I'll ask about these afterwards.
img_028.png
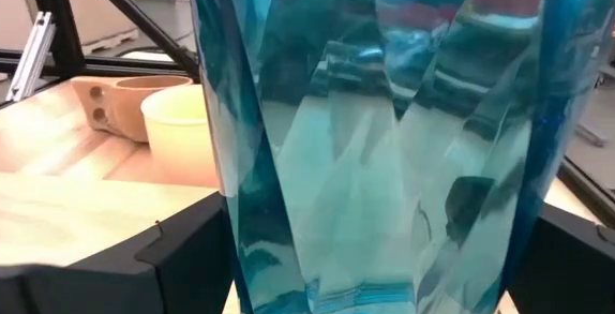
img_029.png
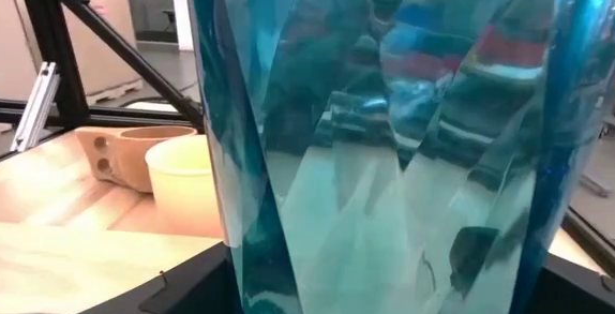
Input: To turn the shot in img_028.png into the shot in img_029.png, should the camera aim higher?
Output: yes
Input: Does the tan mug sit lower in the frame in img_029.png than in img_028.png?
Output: yes
